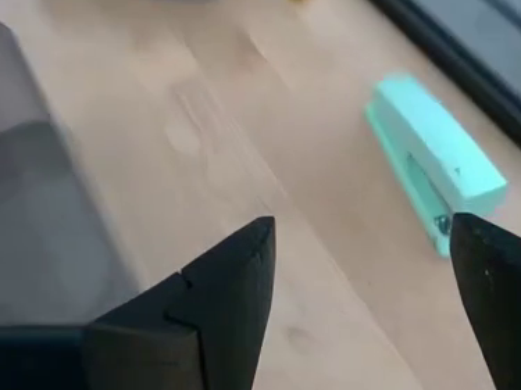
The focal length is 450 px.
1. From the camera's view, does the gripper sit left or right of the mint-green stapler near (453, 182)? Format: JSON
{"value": "left"}
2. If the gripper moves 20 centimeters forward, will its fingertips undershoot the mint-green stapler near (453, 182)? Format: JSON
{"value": false}
